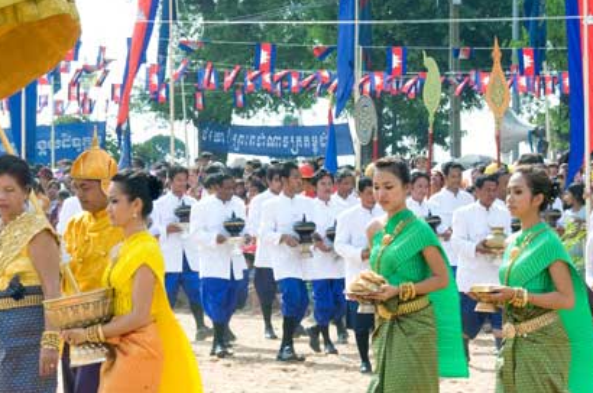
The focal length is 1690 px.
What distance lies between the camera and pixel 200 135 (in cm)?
3282

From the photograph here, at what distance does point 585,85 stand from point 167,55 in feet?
37.6

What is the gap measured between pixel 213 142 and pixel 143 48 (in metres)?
10.9

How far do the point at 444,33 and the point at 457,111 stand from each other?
26.3ft

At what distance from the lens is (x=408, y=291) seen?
8223 millimetres

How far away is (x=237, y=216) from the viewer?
1659 cm

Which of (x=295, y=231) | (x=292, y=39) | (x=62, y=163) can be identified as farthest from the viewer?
(x=292, y=39)

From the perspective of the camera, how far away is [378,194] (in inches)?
329

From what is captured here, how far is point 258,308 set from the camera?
21.7 metres

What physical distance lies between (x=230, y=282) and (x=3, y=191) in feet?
28.8

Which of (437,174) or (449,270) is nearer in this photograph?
(449,270)

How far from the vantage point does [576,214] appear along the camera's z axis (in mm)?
13487

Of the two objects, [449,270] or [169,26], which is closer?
[449,270]

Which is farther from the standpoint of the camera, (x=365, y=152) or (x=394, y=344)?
(x=365, y=152)

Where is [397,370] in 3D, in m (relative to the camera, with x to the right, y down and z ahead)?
(0.49, 0.85, 8.26)

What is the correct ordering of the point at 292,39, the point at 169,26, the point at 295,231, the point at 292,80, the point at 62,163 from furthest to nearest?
the point at 292,39, the point at 292,80, the point at 62,163, the point at 169,26, the point at 295,231

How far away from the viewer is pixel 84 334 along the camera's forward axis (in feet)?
23.4

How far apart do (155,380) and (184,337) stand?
49 cm

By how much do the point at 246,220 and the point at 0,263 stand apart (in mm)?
9155

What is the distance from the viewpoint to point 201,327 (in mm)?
17662

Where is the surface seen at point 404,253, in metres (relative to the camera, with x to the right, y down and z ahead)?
(0.53, 0.28, 8.37)

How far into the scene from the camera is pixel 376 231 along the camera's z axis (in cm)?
904

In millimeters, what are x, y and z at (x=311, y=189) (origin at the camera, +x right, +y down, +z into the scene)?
(150, -64, 16664)
